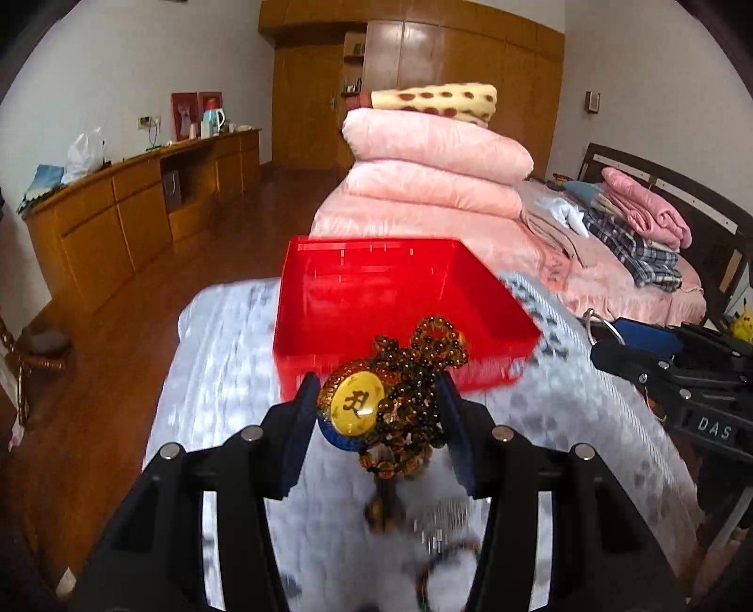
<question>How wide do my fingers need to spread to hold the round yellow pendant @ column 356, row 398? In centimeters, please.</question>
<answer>1.8 centimeters</answer>
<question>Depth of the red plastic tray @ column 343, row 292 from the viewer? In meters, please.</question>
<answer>0.400 meters</answer>
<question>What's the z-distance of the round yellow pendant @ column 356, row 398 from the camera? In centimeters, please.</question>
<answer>10.8 centimeters</answer>
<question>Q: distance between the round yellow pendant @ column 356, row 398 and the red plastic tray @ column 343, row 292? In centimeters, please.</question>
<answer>30.0 centimeters</answer>
